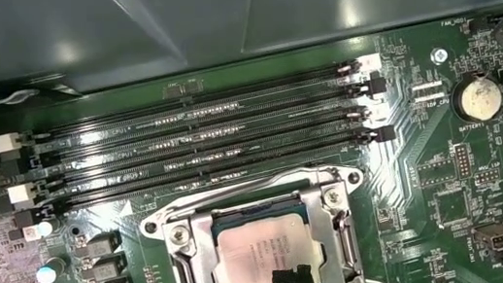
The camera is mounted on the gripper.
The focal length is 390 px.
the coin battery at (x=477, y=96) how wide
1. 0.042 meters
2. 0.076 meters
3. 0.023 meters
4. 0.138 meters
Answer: 3
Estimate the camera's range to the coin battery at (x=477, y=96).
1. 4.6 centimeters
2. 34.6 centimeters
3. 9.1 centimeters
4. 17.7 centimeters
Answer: 4
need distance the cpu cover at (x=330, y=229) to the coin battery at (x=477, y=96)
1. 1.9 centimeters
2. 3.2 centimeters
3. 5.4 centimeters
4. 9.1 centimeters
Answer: 4
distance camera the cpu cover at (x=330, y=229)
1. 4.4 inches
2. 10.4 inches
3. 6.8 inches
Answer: 3
